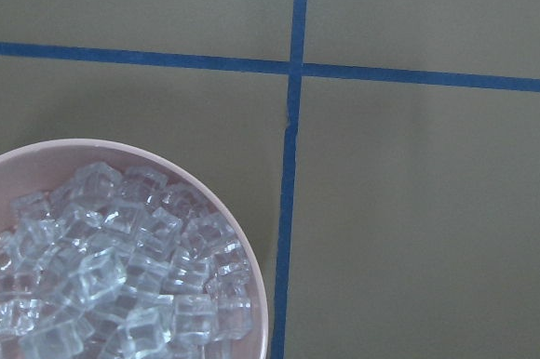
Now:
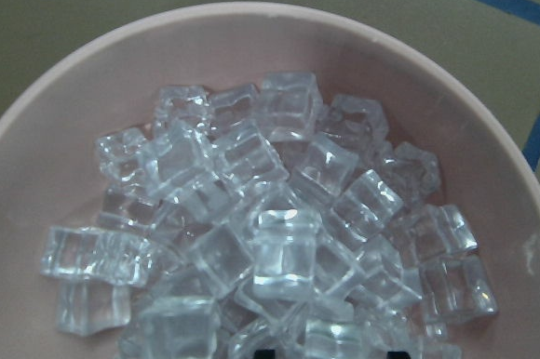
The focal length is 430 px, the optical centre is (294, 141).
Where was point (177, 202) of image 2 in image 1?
[41, 269]
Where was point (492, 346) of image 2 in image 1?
[253, 289]
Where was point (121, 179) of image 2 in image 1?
[1, 268]
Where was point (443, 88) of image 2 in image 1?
[144, 157]
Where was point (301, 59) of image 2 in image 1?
[86, 157]
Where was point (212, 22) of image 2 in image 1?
[8, 162]
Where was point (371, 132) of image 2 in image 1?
[153, 184]
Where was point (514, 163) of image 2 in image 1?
[194, 184]
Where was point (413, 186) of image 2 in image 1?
[189, 208]
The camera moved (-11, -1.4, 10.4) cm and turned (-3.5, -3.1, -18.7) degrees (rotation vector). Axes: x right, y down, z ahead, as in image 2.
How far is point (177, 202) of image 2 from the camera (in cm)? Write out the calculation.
In image 1: (41, 269)
Lens distortion: small
Without the rotation = (41, 269) rotated by (3.5, 3.1, 18.7) degrees = (51, 158)
Disparity in x = 51 - 177 = -126 px
Pixels from centre = 51 - 294 = -243 px
Depth = (focal length × move right - pixels from centre × move ahead) / disparity = (430 × (-11) - (-243) × 10.4) / (-126) = (-4730 - (-2527.2)) / (-126) = -2202.8 / (-126) = 17.5 cm
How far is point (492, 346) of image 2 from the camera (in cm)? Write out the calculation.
In image 1: (253, 289)
Lens distortion: small
Without the rotation = (253, 289) rotated by (3.5, 3.1, 18.7) degrees = (237, 243)
Disparity in x = 237 - 492 = -255 px
Pixels from centre = 237 - 294 = -57 px
Depth = (focal length × move right - pixels from centre × move ahead) / disparity = (430 × (-11) - (-57) × 10.4) / (-255) = (-4730 - (-592.8)) / (-255) = -4137.2 / (-255) = 16.2 cm
